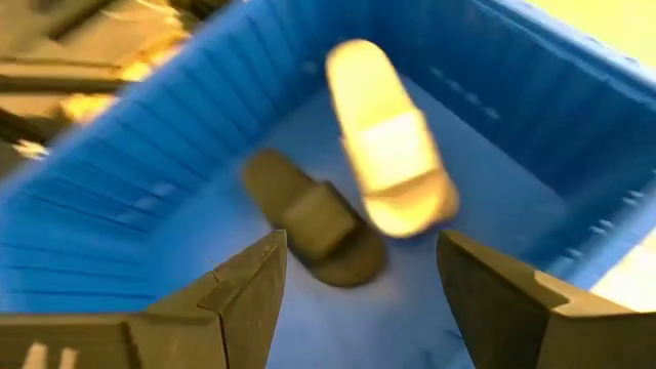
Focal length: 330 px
- Looking at this photo, what's the depth of the spot at pixel (169, 240) in cm? A rough figure will do.
- Along the camera's viewing axis, the spot at pixel (169, 240) is 52 cm out.
- Are the camera and the dark slide at (313, 221) separated by more than 91 cm?
- No.
- Estimate depth: the spot at pixel (339, 340). (Unit: cm) A rough figure will do.
- The camera depth at the spot at pixel (339, 340) is 41 cm.
- Is the spot at pixel (109, 218) set back farther from the camera than the spot at pixel (265, 351)?
- Yes.
- Is the spot at pixel (608, 72) further back in the scene than the spot at pixel (127, 201)?
- No.
- The spot at pixel (242, 43) — depth in cm? A rough figure will do.
- The estimated depth of the spot at pixel (242, 43) from the camera is 41 cm.
